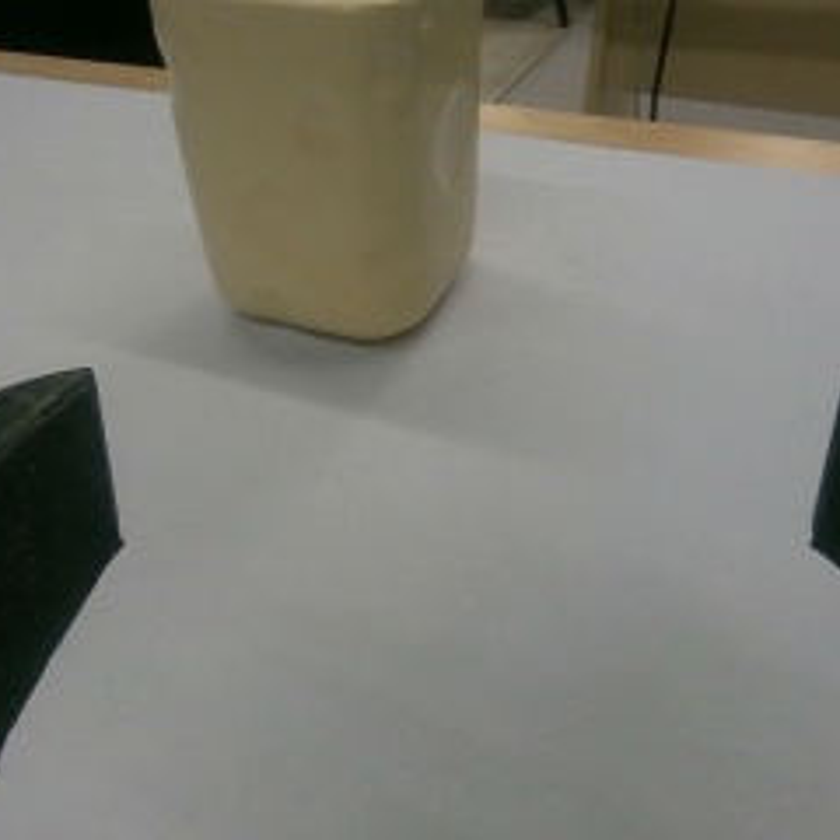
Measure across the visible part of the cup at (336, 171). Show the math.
True size ≈ 9.7 cm
Endpoints: (187, 171), (474, 171)
Size in the image = 474 − 187 = 287 px
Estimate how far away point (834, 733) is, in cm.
16.0
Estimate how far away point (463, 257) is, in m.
0.293
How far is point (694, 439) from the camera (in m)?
0.230
